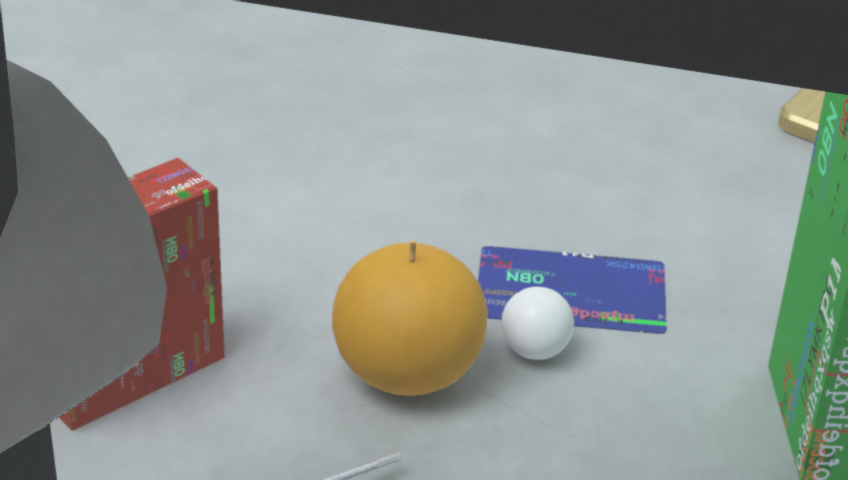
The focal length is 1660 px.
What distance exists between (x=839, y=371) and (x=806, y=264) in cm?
5.2

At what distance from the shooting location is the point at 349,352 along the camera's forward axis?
673 mm

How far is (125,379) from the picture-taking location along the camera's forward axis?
0.674 meters

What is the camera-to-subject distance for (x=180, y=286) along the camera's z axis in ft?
2.198

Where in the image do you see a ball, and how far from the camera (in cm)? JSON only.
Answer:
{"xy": [537, 323], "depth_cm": 69.7}

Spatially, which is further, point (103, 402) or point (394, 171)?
point (394, 171)

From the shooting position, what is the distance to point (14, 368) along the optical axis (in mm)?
400

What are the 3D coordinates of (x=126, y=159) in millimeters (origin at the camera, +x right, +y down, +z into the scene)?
(-149, -40, 831)

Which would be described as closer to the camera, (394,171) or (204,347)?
(204,347)

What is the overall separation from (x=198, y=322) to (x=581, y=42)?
368 mm

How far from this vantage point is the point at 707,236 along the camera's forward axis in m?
0.797

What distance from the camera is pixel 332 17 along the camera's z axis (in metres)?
0.959

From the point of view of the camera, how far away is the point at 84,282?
1.350ft

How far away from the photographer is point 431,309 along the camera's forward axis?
2.162 ft

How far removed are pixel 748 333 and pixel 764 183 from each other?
124 millimetres

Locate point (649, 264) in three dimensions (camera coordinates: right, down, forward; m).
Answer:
(0.105, 0.011, 0.775)

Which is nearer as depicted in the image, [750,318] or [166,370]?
[166,370]

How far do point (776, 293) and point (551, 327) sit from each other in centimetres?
12.7
